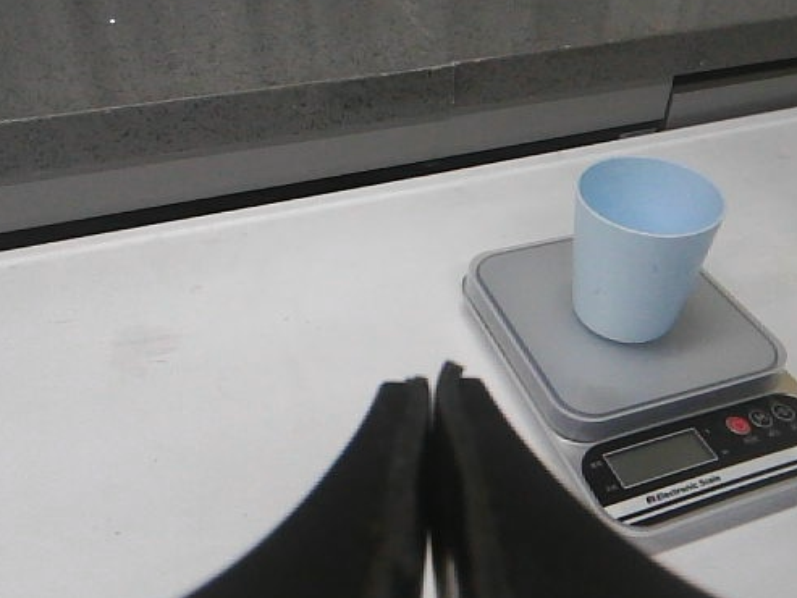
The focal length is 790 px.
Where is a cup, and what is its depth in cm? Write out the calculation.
Pixel: (649, 212)
Opposite edges: (637, 341), (654, 159)
Span in the image = sqrt((654 - 637)^2 + (341 - 159)^2) = 183 px
Actual span: about 10.0 cm
Depth = focal length * actual span / span in the image = 790 * 10.0 / 183 = 43.2 cm
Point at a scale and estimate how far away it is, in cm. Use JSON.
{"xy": [684, 433], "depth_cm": 41.0}
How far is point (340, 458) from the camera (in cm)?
9.5
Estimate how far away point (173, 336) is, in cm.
48.6
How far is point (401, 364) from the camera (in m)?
0.472
